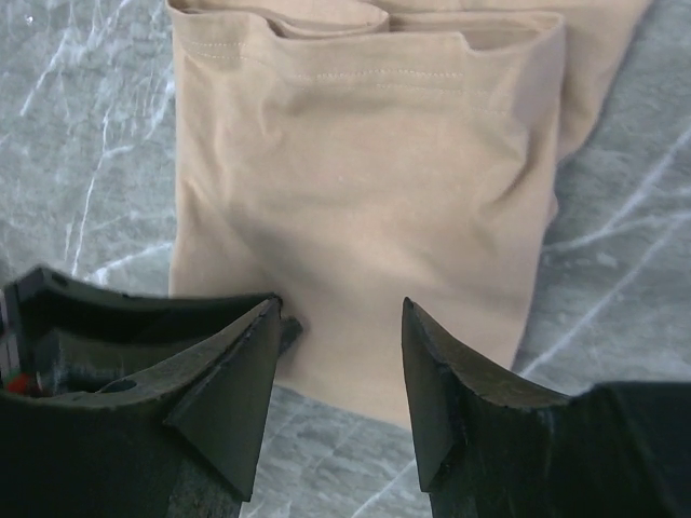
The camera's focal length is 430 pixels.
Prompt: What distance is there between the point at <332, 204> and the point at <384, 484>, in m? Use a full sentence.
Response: Measured point to point, the point at <332, 204> and the point at <384, 484> are 0.183 m apart.

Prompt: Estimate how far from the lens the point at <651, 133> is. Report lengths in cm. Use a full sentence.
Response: The distance from the camera to the point at <651, 133> is 17.1 cm.

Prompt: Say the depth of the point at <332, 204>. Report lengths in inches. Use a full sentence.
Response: The camera sees the point at <332, 204> at a depth of 8.6 in.

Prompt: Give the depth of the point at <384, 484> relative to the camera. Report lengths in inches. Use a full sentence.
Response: From where the picture was taken, the point at <384, 484> is about 10.7 in away.

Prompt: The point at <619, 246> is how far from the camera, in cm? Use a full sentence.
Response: The depth of the point at <619, 246> is 18.6 cm.

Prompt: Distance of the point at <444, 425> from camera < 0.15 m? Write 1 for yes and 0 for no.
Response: 1

